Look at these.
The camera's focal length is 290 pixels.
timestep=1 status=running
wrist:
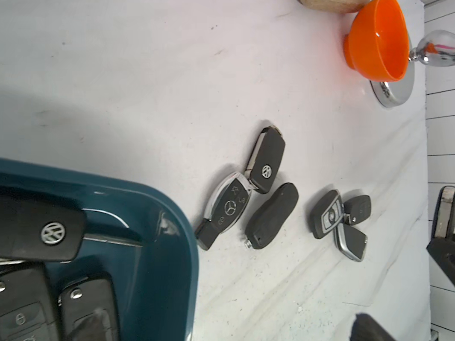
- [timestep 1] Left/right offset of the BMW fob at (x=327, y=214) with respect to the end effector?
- Right 12.9 cm
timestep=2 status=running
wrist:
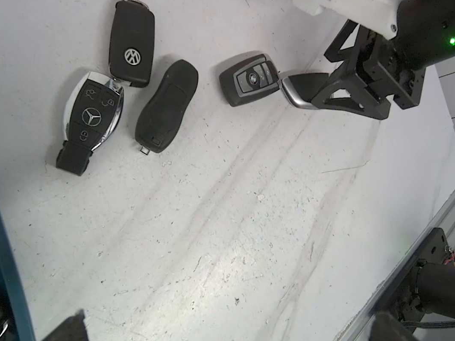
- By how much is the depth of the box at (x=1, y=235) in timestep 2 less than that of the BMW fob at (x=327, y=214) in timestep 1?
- 21.9 cm
